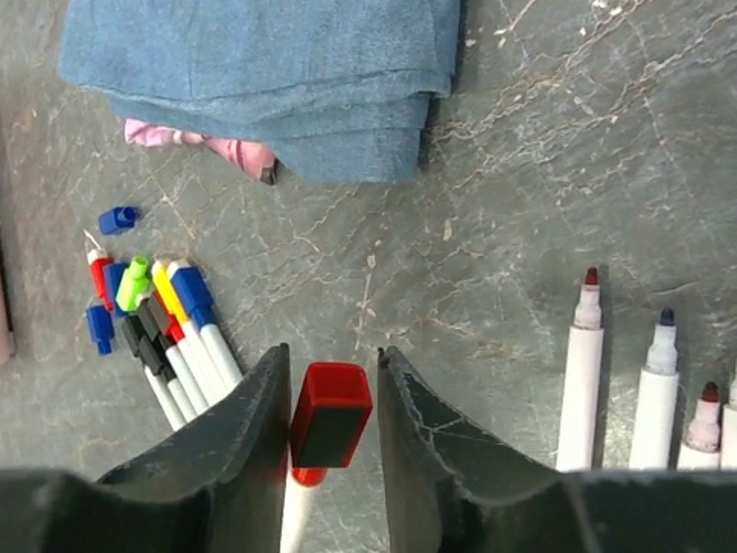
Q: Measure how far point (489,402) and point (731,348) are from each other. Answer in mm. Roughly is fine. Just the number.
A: 74
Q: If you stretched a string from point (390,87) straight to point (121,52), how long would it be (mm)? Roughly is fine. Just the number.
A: 158
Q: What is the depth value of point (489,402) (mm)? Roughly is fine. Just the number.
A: 198
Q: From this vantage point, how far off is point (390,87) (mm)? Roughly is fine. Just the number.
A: 183
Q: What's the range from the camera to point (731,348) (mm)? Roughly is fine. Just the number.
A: 150
